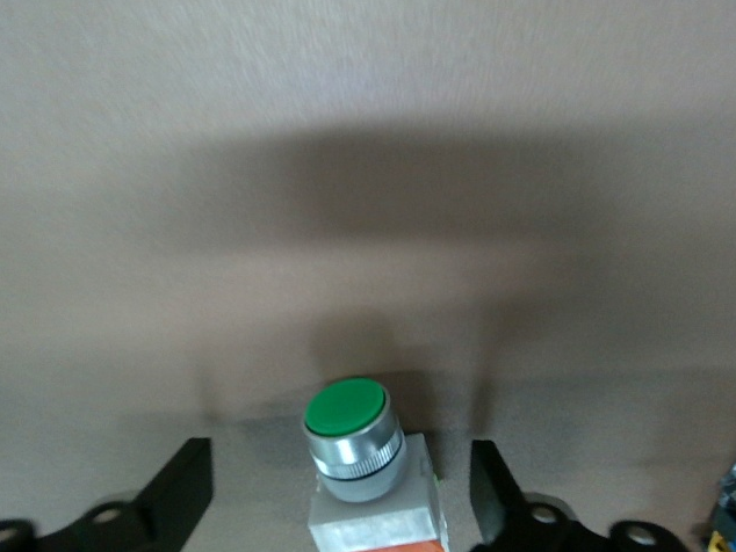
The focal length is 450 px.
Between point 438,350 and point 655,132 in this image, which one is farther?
point 438,350

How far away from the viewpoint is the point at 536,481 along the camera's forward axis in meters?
0.158

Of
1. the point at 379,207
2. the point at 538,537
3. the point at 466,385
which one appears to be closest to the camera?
the point at 538,537

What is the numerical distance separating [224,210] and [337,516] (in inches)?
3.70

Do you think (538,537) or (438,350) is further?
(438,350)

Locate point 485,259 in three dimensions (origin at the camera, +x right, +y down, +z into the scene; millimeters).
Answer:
(33, -5, 124)

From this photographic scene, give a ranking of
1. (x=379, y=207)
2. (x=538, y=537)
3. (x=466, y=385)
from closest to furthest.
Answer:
1. (x=538, y=537)
2. (x=379, y=207)
3. (x=466, y=385)

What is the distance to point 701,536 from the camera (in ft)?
0.545

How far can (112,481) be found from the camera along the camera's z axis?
16.4 cm

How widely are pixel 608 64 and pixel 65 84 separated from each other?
130 mm

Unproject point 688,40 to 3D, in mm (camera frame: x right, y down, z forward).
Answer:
(73, -53, 101)

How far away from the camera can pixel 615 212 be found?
0.388 ft

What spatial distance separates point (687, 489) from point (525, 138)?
0.141 m

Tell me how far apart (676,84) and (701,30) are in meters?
0.011

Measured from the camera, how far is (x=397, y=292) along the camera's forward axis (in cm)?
12.9

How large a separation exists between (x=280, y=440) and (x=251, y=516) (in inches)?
1.61

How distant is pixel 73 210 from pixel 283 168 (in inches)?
2.36

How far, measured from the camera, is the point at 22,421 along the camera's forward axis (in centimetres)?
15.4

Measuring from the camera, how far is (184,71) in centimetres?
10.8

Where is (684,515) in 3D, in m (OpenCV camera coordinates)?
(0.116, 0.088, 0.162)

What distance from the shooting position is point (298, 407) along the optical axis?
14.7 cm

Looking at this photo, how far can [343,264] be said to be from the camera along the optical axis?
0.415 ft

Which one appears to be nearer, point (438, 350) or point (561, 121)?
point (561, 121)
